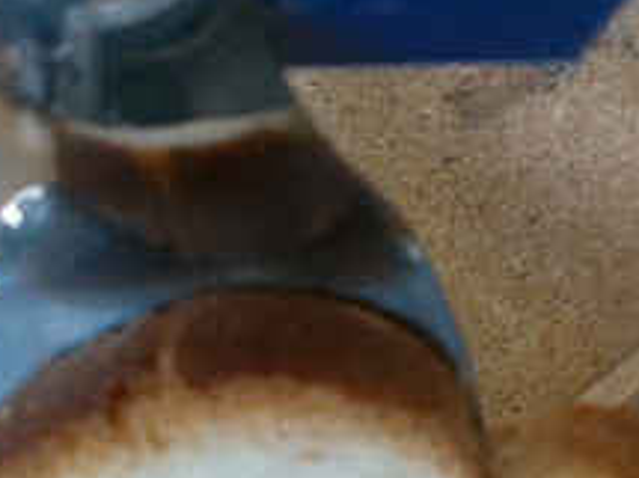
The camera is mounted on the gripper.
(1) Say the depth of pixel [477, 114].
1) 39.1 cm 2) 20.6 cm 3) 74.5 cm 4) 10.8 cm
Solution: 2) 20.6 cm
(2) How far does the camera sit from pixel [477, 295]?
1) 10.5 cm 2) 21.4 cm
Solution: 2) 21.4 cm
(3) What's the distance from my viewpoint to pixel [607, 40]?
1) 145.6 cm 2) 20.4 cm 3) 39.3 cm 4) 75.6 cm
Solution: 2) 20.4 cm
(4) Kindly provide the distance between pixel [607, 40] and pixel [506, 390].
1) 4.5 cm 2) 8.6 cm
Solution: 2) 8.6 cm
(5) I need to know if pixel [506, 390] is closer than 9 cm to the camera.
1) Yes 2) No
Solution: 2) No
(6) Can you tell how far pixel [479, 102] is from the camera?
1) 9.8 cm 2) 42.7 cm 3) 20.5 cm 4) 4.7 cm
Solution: 3) 20.5 cm
